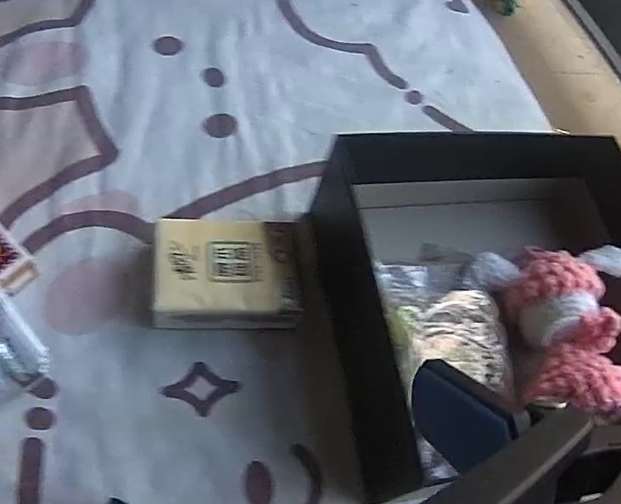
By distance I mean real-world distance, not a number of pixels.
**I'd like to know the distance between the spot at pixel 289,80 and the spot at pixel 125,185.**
14.1 cm

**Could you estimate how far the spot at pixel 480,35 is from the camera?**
50.7 cm

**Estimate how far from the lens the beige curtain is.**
Beige curtain not visible

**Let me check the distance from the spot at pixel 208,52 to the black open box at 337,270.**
19.3 cm

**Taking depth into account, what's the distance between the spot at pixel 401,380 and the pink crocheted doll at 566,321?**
11.8 cm

